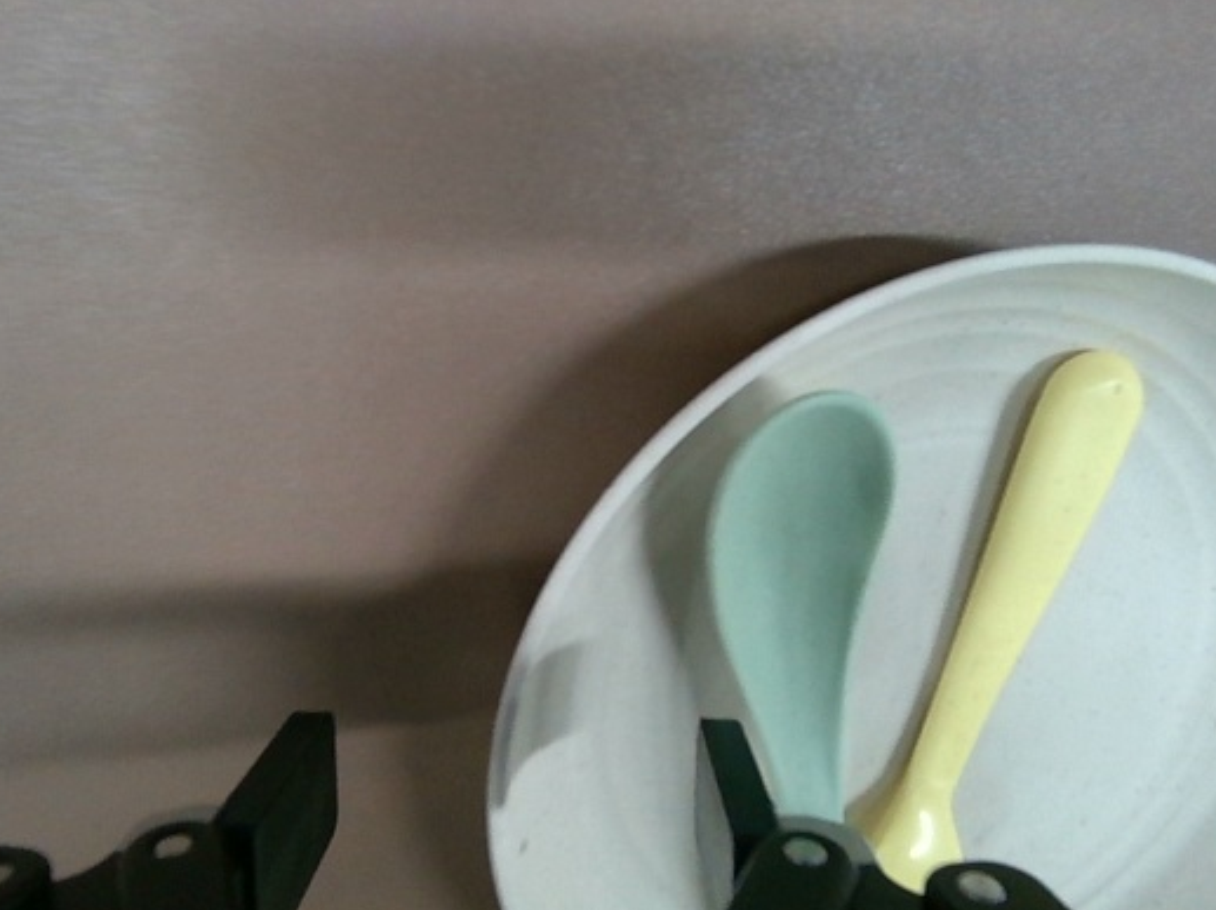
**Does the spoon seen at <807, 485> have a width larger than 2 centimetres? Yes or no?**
Yes

